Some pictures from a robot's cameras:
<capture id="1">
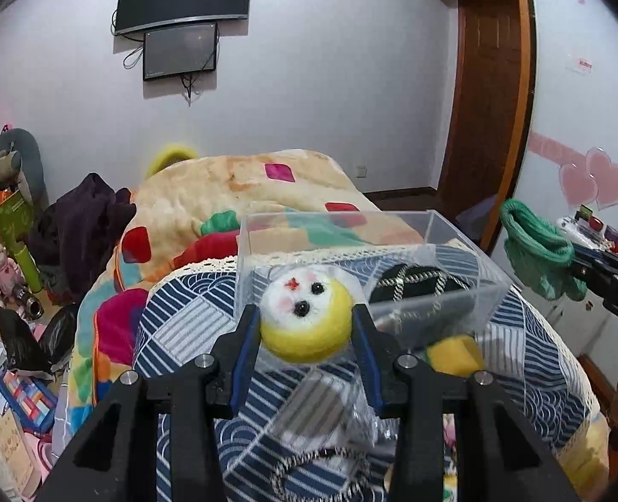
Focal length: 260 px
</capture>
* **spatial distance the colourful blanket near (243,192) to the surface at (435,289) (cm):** 54.0
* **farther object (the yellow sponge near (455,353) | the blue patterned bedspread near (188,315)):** blue patterned bedspread
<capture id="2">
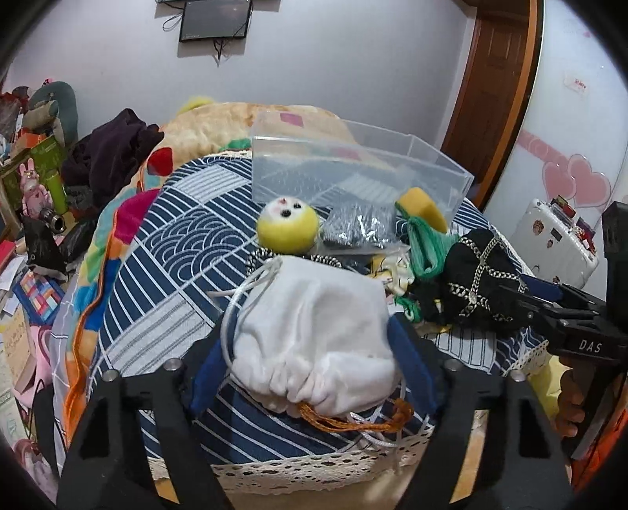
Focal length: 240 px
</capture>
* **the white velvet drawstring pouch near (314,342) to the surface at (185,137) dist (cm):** 69.3
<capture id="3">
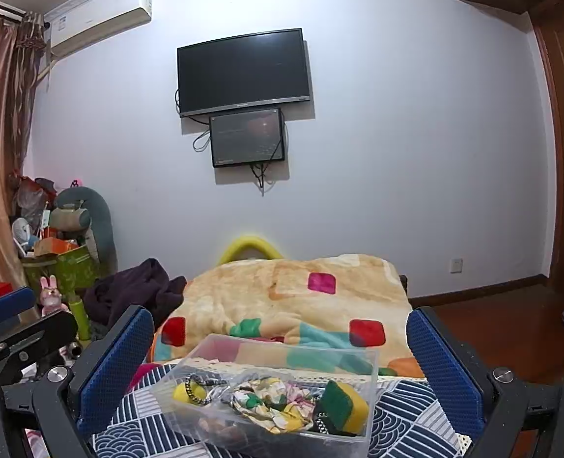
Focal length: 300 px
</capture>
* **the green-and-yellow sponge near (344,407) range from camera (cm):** 27.0
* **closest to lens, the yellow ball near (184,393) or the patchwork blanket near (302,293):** yellow ball
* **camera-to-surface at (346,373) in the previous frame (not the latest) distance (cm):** 9.0
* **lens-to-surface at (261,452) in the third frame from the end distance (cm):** 14.3
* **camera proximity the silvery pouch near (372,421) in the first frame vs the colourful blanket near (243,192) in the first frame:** silvery pouch
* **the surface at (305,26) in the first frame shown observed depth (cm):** 110.3
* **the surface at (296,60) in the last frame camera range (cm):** 143.4
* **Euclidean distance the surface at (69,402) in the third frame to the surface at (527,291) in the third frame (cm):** 241.6
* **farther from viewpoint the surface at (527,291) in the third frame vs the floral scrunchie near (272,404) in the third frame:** surface at (527,291) in the third frame
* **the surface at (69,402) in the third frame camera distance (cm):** 6.4
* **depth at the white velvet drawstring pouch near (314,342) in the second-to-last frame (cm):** 9.5
